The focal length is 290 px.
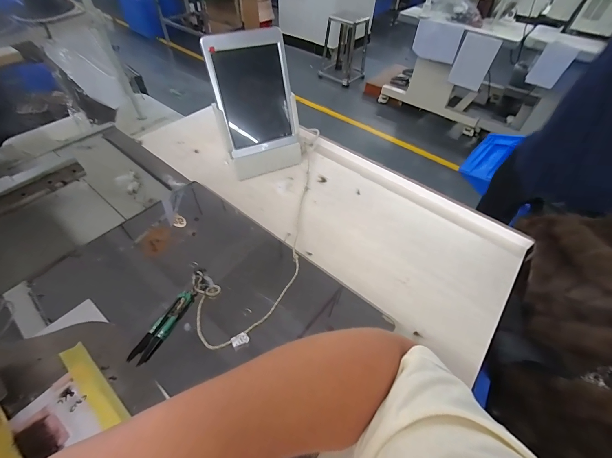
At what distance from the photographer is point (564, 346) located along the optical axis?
1.374 ft

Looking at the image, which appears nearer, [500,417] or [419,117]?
[500,417]

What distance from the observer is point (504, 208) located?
0.89 meters

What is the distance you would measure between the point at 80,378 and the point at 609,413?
24.21 inches

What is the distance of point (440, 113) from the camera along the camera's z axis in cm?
225.2

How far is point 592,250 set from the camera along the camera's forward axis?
428mm

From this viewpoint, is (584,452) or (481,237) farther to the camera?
(481,237)

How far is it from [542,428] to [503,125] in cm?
234.9

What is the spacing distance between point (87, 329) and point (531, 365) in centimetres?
59.7

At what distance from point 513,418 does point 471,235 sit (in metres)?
0.29

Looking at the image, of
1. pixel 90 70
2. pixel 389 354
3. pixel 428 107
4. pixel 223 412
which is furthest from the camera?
pixel 428 107

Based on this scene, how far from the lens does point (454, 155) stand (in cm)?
237.5

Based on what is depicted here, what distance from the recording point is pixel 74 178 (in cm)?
51.9

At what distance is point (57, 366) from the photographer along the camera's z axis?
34.4 centimetres

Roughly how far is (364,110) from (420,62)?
0.53 m

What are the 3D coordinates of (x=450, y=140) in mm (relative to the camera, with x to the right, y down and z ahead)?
(1197, -734, 2374)

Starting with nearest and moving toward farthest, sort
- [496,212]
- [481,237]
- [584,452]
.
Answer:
[584,452], [481,237], [496,212]

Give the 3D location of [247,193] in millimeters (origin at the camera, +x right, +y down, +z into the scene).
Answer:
(-116, -70, 570)

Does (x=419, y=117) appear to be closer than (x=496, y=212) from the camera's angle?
No

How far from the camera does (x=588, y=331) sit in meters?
0.41

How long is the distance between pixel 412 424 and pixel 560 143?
849 millimetres

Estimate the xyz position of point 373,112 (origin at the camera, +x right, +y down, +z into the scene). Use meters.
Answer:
(0.577, -1.002, 2.450)

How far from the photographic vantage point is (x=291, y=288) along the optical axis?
1.396 ft
